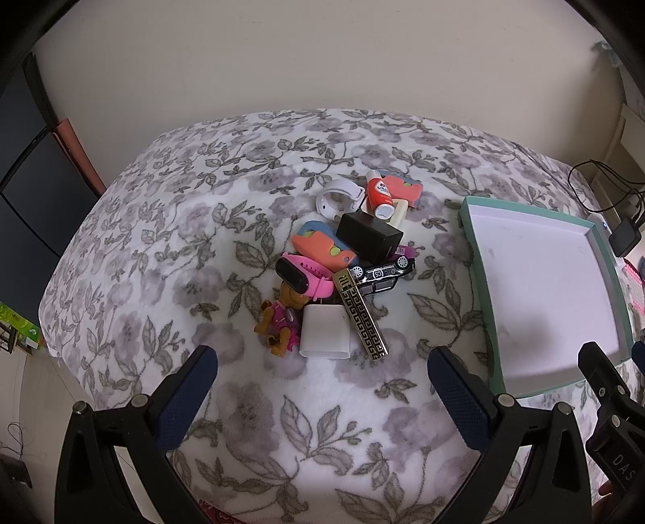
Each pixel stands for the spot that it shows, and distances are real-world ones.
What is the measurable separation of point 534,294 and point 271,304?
0.986 ft

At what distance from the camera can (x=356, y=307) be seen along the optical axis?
0.650 feet

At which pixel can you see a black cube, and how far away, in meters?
(369, 236), 0.214 meters

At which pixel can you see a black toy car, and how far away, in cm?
(383,272), 21.9 cm

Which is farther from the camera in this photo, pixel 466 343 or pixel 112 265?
pixel 112 265

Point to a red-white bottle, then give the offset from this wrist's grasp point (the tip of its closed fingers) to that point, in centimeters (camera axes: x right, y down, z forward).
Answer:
(379, 194), offset (6.2, -12.3, 11.7)

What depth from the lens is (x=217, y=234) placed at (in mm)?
309

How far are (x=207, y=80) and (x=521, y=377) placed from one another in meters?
0.876

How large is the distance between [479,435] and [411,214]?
0.887 ft

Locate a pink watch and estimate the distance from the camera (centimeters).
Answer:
[304,278], 19.5 centimeters

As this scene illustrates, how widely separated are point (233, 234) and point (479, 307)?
0.303 m

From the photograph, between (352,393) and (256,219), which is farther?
(256,219)

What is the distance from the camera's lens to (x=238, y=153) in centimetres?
41.6

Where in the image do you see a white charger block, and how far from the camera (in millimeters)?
(323, 331), 202 millimeters

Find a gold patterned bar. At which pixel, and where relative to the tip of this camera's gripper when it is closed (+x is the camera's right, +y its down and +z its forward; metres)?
[361,317], offset (0.032, -0.003, 0.066)

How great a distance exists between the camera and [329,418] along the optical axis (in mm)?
186

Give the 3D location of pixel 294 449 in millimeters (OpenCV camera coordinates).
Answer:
(-24, 148, 174)

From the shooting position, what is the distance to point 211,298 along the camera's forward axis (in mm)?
259

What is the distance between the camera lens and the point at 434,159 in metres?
0.339

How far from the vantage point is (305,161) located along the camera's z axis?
0.370m

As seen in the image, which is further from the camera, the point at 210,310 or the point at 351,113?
the point at 351,113

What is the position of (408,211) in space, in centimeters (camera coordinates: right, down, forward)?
(11.0, -8.3, 29.0)

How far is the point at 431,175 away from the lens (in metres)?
0.320
